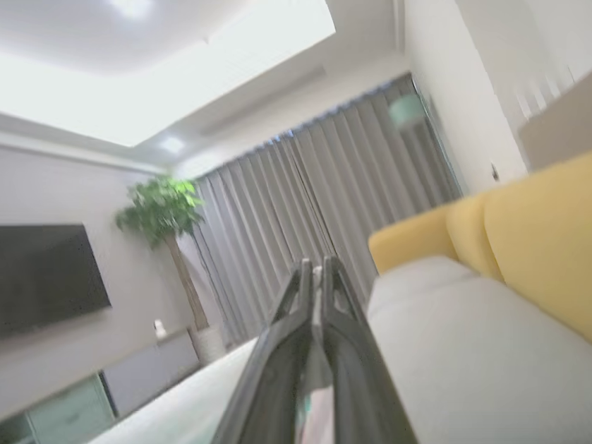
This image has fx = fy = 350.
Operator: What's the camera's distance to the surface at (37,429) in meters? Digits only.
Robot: 1.74
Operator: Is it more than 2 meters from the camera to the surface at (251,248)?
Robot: Yes.
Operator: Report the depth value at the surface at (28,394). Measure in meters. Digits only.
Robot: 2.08
